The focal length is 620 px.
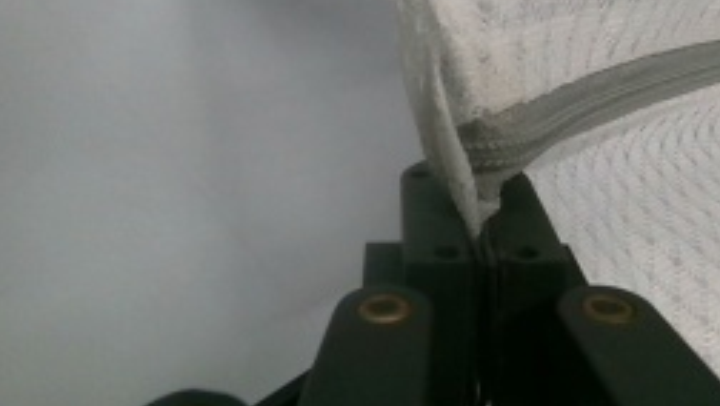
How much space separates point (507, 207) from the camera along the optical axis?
0.10 m

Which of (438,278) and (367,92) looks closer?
(438,278)

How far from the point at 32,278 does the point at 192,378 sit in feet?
0.14

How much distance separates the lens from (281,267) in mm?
172

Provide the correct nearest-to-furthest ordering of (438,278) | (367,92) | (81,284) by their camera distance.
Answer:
(438,278), (81,284), (367,92)

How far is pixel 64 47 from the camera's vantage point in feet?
0.50

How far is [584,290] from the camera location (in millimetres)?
75

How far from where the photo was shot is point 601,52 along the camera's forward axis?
168 mm

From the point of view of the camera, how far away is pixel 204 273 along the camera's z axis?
163 mm

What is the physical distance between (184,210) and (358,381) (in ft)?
0.36

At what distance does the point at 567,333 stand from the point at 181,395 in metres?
0.04

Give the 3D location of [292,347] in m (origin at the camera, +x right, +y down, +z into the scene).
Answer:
(-0.018, 0.039, 0.171)

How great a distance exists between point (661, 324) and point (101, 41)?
0.14 meters

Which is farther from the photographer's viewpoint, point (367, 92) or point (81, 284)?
point (367, 92)

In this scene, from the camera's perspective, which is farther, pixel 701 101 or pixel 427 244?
pixel 701 101

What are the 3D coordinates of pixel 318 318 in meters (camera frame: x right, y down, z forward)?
(-0.011, 0.032, 0.175)

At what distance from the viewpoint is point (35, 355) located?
0.14 m

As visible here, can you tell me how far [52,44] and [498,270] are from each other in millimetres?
125

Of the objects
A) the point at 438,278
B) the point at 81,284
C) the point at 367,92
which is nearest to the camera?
the point at 438,278

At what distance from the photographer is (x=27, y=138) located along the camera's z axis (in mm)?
148

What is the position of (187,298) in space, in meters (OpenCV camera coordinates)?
(-0.043, 0.024, 0.160)

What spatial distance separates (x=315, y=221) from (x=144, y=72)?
0.06 meters

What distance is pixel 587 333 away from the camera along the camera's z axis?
0.07m
